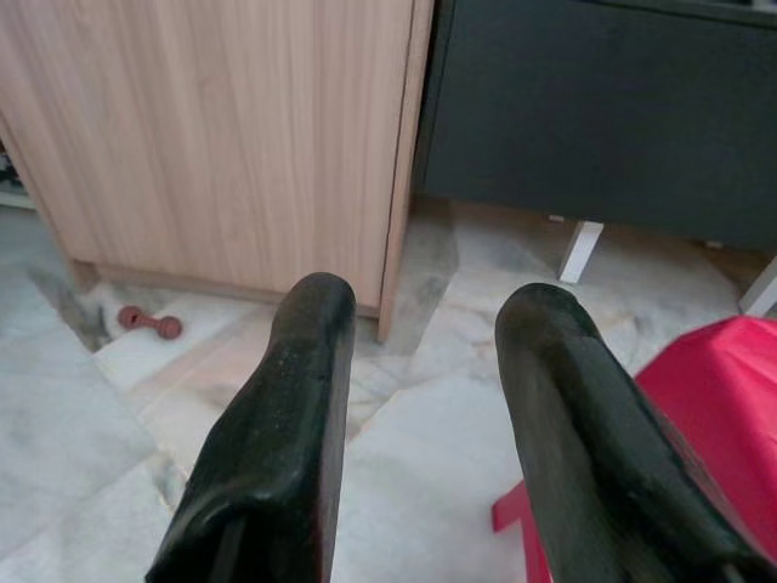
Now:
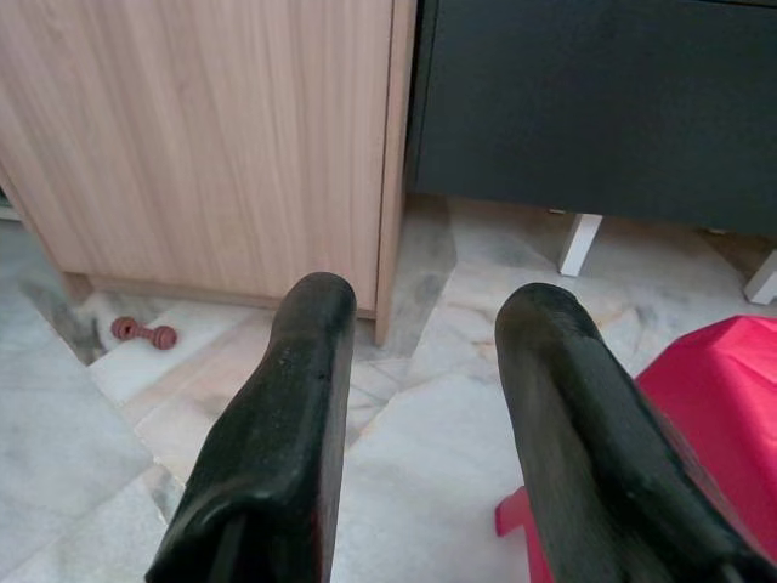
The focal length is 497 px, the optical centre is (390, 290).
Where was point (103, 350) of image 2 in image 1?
[109, 338]
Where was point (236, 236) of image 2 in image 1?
[246, 229]
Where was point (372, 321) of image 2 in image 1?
[375, 319]
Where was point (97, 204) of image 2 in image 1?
[111, 193]
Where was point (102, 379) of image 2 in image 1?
[107, 367]
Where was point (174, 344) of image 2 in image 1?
[179, 334]
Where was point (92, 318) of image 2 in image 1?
[99, 307]
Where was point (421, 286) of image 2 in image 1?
[424, 287]
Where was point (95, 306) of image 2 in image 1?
[101, 295]
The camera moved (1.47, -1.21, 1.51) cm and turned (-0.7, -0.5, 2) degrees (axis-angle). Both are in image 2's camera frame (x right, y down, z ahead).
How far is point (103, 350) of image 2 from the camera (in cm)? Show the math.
In image 1: (109, 338)
Lens distortion: small
With the camera's turn undone = (109, 338) rotated by (0.7, 0.5, -2) degrees = (117, 341)
Parallax in x = 117 − 103 = 14 px
Pixels from centre = 117 − 390 = -273 px
Depth = (focal length × move right − pixels from centre × move ahead) / parallax = (497 × 1.47 − (-273) × 1.51) / 14 = (730.59 − (-412.23)) / 14 = 1142.82 / 14 = 81.6 cm
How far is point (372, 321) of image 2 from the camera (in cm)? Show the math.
In image 1: (375, 319)
Lens distortion: small
With the camera's turn undone = (375, 319) rotated by (0.7, 0.5, -2) degrees = (380, 313)
Parallax in x = 380 − 372 = 8 px, too small to triangulate
Depth by eye ≈ 89.2 cm
